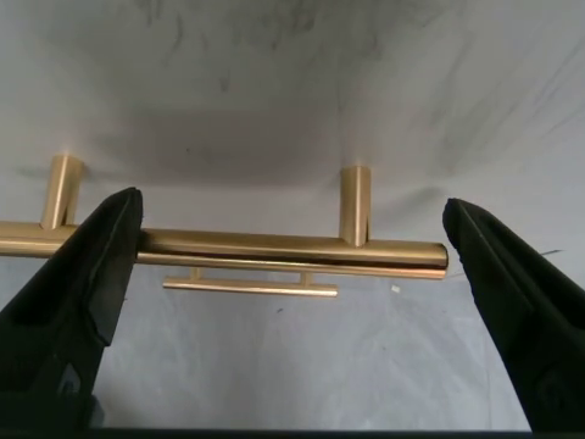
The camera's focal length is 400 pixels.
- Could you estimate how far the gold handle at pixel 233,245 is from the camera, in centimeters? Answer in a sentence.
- The camera sees the gold handle at pixel 233,245 at a depth of 12.9 centimeters.
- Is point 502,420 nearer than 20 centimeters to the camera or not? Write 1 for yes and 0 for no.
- 0
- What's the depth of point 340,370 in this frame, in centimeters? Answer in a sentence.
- The camera sees point 340,370 at a depth of 47.8 centimeters.
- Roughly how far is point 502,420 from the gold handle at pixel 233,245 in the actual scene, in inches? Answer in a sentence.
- From point 502,420 to the gold handle at pixel 233,245 it is 19.9 inches.
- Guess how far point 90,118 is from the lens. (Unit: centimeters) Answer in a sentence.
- The camera is separated from point 90,118 by 12.3 centimeters.
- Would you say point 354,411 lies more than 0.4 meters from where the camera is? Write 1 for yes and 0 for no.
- 1
